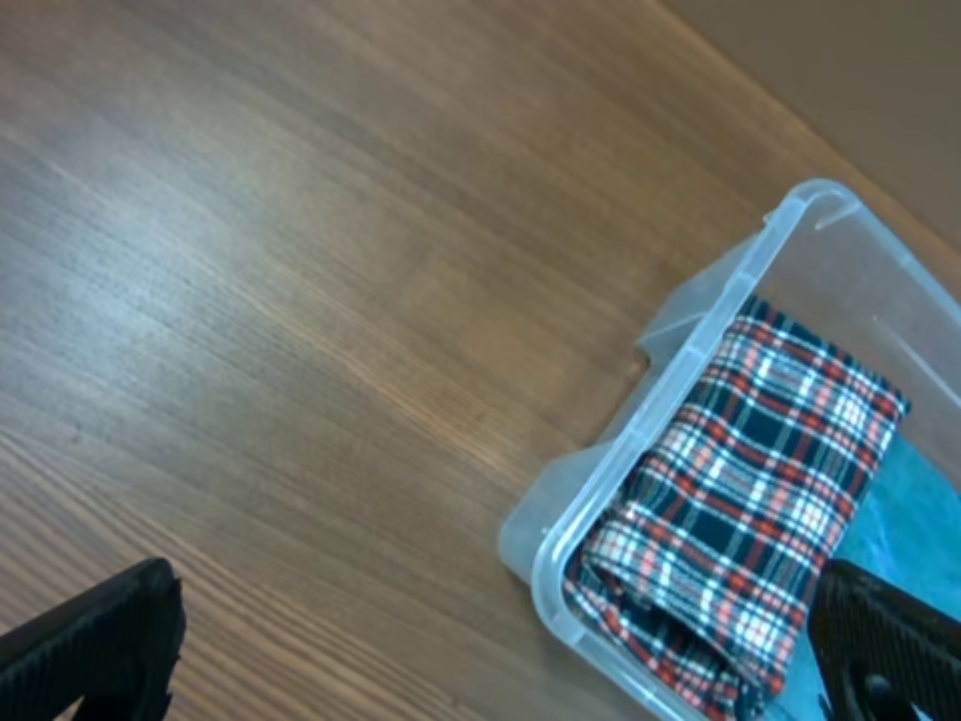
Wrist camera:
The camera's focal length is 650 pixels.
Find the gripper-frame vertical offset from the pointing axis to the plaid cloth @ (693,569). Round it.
down: 19 centimetres
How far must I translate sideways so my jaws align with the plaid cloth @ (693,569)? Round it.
right: 11 centimetres
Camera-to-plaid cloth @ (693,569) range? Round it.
36 centimetres
